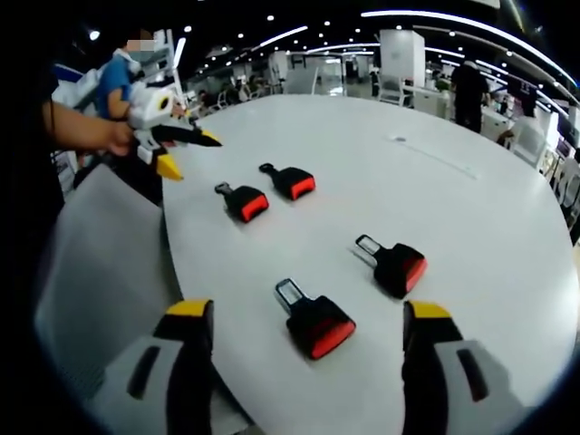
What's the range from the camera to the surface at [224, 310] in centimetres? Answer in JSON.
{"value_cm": 18.7}

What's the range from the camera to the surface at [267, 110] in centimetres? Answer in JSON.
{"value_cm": 94.8}

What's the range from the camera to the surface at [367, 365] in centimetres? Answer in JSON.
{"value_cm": 12.8}

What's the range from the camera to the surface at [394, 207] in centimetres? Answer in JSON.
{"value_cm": 26.8}

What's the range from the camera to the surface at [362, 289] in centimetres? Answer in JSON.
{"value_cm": 18.7}

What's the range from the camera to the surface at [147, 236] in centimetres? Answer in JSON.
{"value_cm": 26.5}

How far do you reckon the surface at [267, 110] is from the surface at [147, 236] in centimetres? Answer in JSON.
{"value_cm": 94.4}

